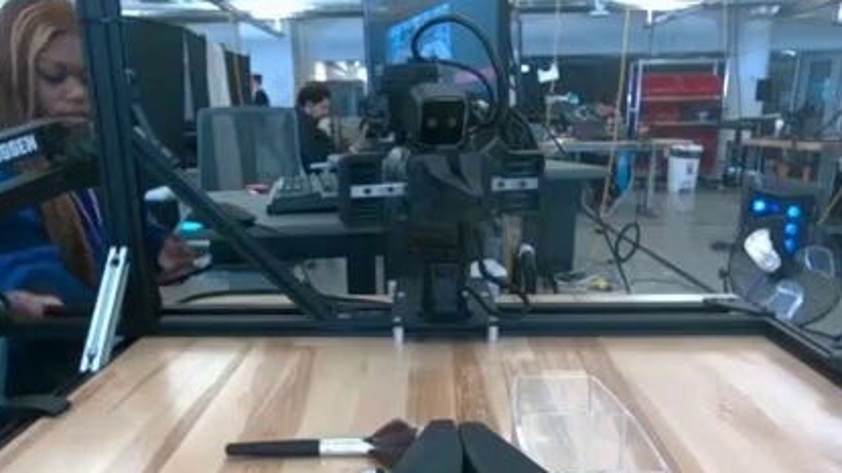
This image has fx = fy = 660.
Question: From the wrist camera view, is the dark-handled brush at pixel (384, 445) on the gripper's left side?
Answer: Yes.

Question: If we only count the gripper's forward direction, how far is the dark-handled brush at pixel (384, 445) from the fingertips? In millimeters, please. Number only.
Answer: 348

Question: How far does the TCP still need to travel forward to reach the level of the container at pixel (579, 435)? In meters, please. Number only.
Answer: 0.364

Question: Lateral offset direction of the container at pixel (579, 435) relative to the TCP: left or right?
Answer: right

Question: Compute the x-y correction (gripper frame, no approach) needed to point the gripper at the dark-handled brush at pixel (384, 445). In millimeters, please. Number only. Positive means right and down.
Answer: [-18, 206]

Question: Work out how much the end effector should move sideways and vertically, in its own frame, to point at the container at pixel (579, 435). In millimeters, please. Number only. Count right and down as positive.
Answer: [136, 206]

